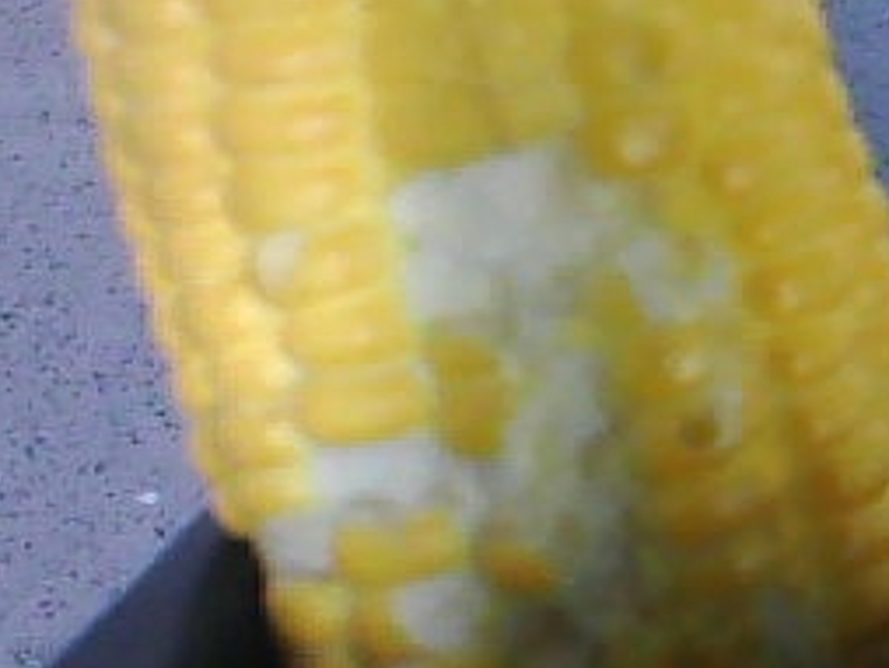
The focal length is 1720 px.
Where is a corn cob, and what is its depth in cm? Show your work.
Position in the image: (533, 302)
Edge pixels: (159, 328), (851, 126)
Apparent size = sqrt((851 - 159)^2 + (328 - 126)^2) = 721 px
True size ≈ 4.2 cm
Distance from the camera = focal length * true size / apparent size = 1720 * 4.2 / 721 = 10.0 cm
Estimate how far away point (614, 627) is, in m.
0.096
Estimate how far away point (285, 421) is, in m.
0.097
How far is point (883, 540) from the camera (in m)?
0.101
